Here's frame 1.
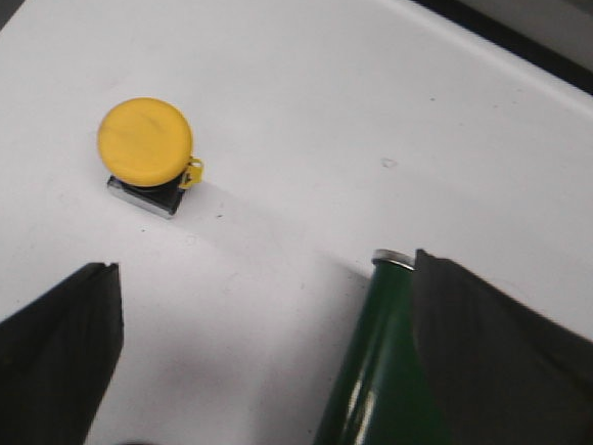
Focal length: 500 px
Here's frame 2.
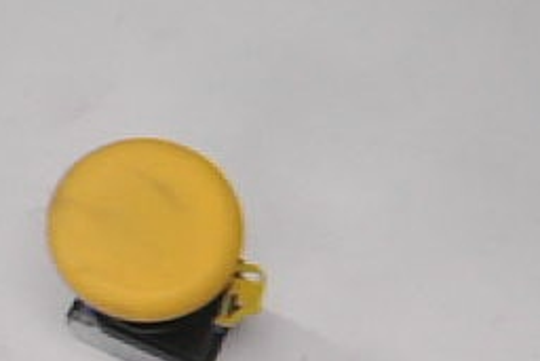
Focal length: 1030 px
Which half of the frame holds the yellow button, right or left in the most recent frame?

left

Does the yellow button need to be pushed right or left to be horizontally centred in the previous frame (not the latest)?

right

